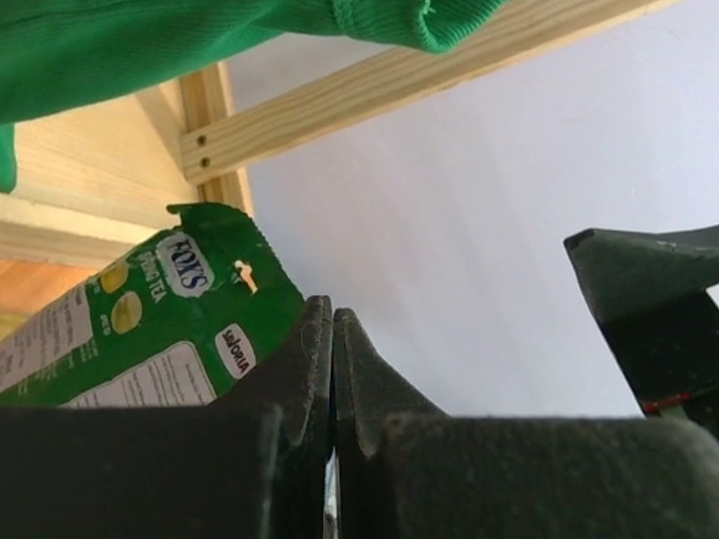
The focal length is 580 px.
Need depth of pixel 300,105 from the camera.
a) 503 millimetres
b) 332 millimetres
a)

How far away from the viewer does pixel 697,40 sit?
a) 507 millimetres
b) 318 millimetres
a)

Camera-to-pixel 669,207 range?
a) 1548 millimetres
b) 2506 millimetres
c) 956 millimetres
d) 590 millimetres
d)

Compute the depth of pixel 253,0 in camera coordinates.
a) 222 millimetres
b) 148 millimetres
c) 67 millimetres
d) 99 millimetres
b)

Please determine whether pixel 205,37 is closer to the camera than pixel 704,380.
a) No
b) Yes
b)

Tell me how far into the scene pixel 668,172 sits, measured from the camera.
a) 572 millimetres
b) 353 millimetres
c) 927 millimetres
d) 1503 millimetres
a)

